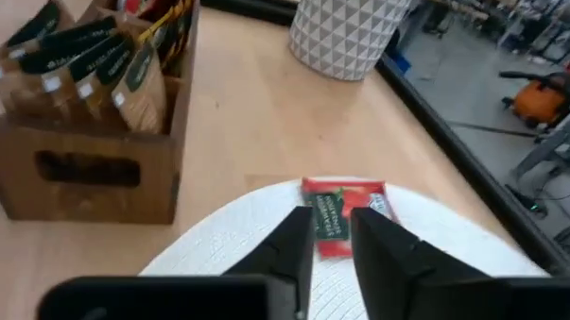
In this photo, the way the white disc must go, left or right, to reach the white patterned pot @ [348, 27] is right.
the depth move for the white disc to reach the white patterned pot @ [348, 27], relative to the camera, is farther
the on-screen vertical direction for getting the white disc to the white patterned pot @ [348, 27] is up
